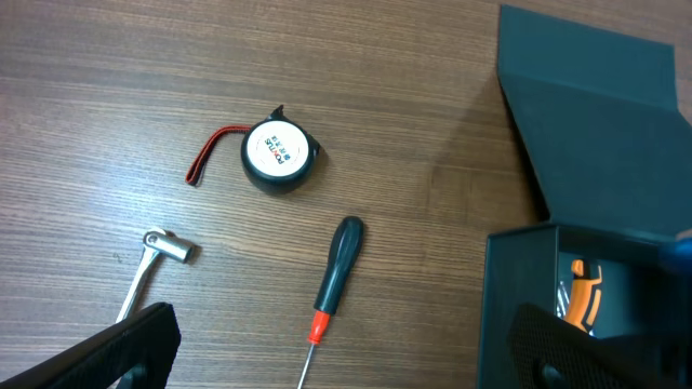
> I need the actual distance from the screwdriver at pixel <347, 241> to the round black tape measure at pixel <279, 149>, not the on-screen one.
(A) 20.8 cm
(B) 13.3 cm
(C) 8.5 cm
(C) 8.5 cm
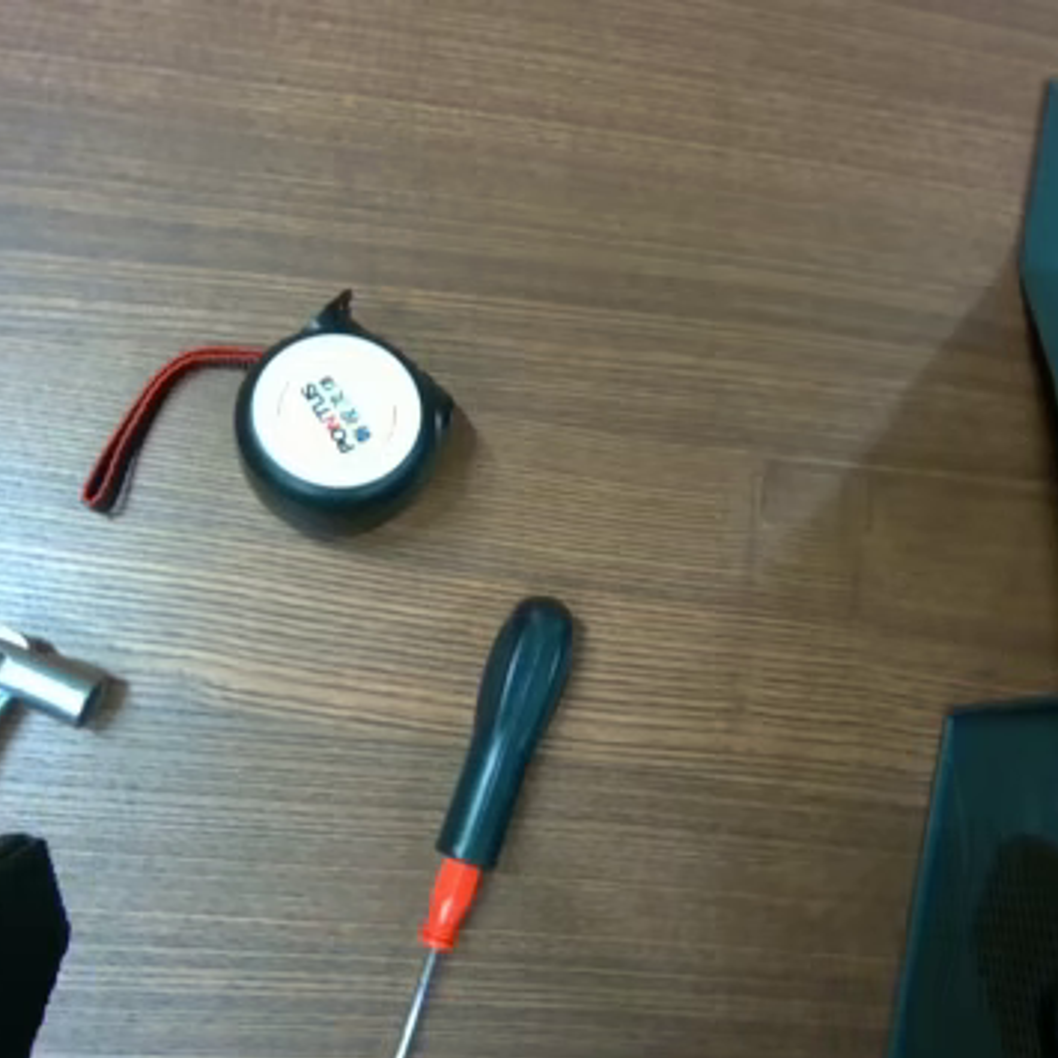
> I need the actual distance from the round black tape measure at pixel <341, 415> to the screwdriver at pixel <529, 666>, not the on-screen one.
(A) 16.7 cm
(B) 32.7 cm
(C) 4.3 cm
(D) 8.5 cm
(D) 8.5 cm
